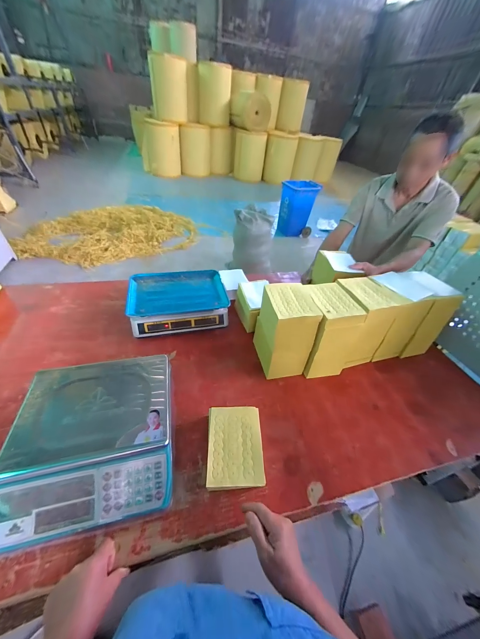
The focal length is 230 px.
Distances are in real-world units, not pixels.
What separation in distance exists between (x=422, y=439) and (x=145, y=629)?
682mm

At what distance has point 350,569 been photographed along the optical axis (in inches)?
39.44

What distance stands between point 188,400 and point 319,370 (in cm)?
38.8

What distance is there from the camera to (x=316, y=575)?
3.086 ft

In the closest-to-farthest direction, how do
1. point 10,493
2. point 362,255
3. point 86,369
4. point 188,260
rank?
point 10,493, point 86,369, point 362,255, point 188,260

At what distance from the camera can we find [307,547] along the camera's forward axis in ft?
3.256

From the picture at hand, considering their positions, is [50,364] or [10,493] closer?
[10,493]

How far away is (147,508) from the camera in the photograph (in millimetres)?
419

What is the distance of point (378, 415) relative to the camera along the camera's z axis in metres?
0.623

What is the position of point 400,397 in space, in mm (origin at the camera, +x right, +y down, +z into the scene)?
(481, 233, 676)

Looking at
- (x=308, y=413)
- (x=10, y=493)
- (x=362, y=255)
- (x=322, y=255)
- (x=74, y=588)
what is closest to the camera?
(x=74, y=588)

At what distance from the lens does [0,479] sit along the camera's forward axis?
0.385m

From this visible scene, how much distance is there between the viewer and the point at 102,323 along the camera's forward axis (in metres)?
0.792

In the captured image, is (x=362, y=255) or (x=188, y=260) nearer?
(x=362, y=255)

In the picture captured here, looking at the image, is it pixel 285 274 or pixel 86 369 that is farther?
pixel 285 274

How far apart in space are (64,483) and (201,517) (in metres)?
0.263

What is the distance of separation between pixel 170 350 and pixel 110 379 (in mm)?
219

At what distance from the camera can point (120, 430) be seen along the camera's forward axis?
454mm

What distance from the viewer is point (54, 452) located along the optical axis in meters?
0.422

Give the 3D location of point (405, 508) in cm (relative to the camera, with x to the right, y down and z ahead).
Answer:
(88.3, 101.1, 120.7)

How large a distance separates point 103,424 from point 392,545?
152.6 centimetres

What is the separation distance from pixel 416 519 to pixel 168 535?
1.449 metres

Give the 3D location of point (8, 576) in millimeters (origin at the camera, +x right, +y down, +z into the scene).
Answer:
(-379, 422, 370)
